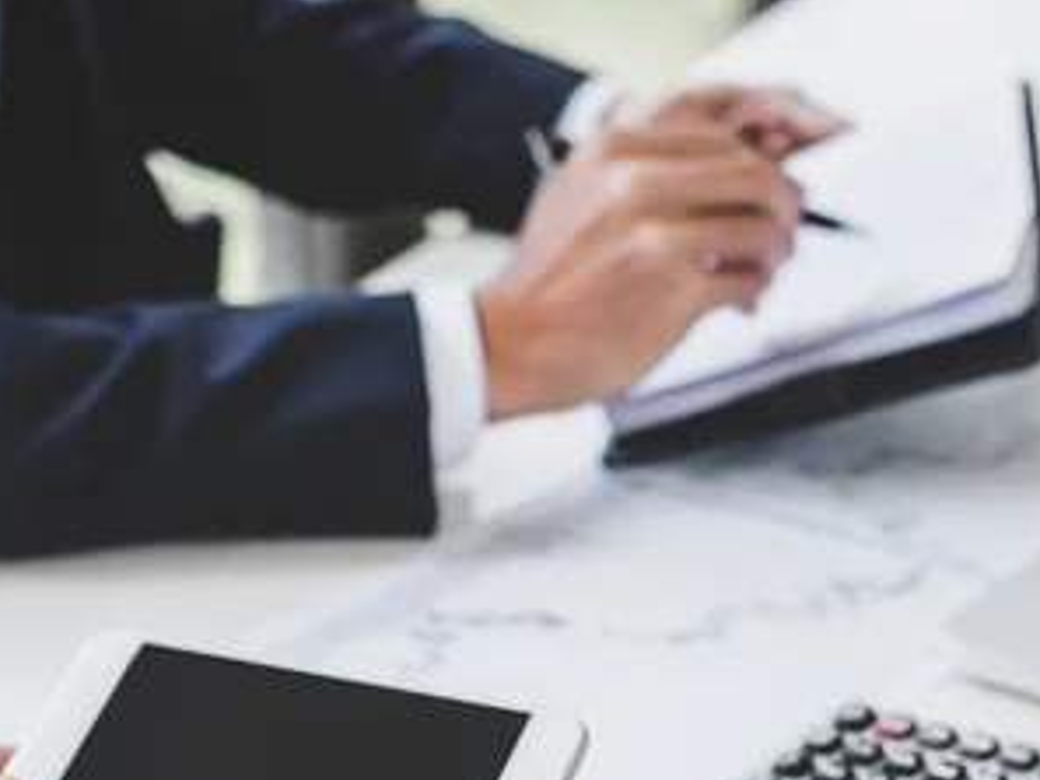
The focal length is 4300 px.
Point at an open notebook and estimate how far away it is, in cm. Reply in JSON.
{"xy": [873, 281], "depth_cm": 145.9}
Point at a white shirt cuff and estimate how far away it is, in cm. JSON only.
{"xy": [453, 369], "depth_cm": 141.3}
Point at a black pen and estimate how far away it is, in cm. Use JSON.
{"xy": [558, 152], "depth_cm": 158.1}
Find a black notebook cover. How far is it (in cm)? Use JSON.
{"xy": [870, 372], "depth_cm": 143.9}
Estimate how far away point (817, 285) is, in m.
1.471
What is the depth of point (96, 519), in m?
1.383
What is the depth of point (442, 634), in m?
1.341
